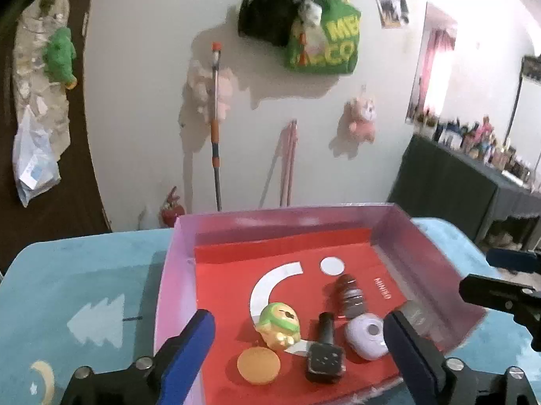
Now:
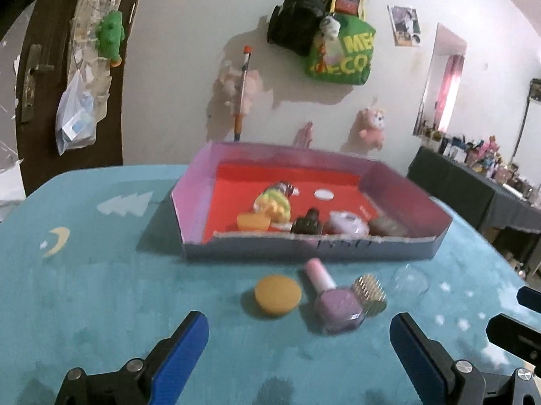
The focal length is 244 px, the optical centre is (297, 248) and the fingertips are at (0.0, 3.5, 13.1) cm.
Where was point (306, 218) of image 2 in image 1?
[322, 346]
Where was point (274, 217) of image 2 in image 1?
[283, 347]
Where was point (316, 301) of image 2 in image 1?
out of view
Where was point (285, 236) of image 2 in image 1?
out of view
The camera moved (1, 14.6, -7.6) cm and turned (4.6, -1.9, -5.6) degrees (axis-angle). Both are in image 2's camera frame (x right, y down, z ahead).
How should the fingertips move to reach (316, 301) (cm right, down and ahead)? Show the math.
Match in image 1: out of view, so can't triangulate
Estimated depth ≈ 19.3 cm
Right of the camera = (x - centre x) * depth / focal length = (316 - 297) * 19.3 / 244 = 1.5 cm
Down from the camera = (y - centre y) * depth / focal length = (301 - 248) * 19.3 / 244 = 4.2 cm
From the fingertips = (right, down, depth) - fingertips = (1.5, 4.2, 19.3) - (0.0, 3.5, 13.1) = (1.5, 0.7, 6.2) cm
Between the fingers? no
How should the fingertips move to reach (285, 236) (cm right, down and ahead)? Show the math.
Match in image 1: out of view, so can't triangulate
Estimated depth ≈ 21.3 cm
Right of the camera = (x - centre x) * depth / focal length = (285 - 297) * 21.3 / 244 = -1.0 cm
Down from the camera = (y - centre y) * depth / focal length = (236 - 248) * 21.3 / 244 = -1.0 cm
From the fingertips = (right, down, depth) - fingertips = (-1.0, -1.0, 21.3) - (0.0, 3.5, 13.1) = (-1.0, -4.5, 8.2) cm
Between the fingers? no
